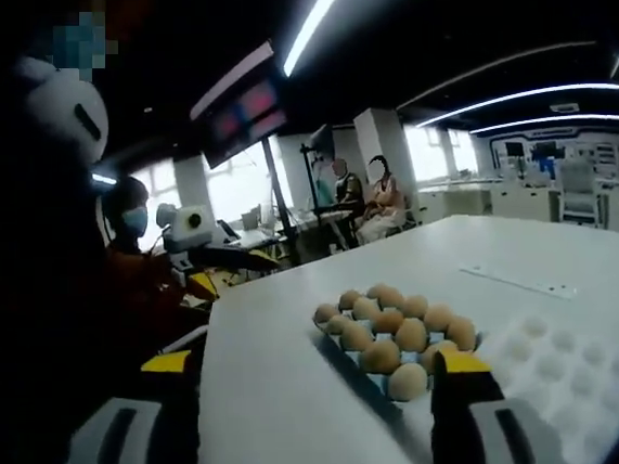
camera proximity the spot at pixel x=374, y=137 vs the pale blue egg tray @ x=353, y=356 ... pale blue egg tray @ x=353, y=356
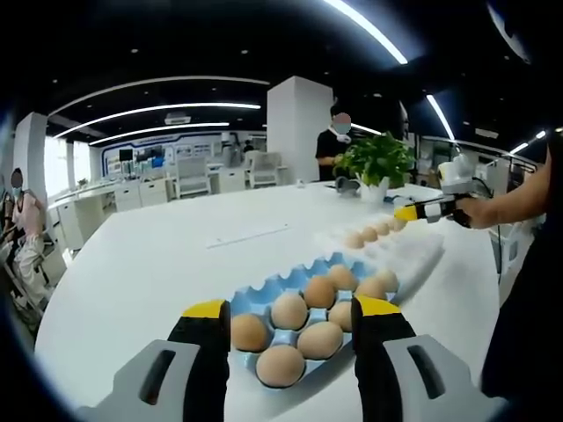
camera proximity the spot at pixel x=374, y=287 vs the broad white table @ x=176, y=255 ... spot at pixel x=374, y=287
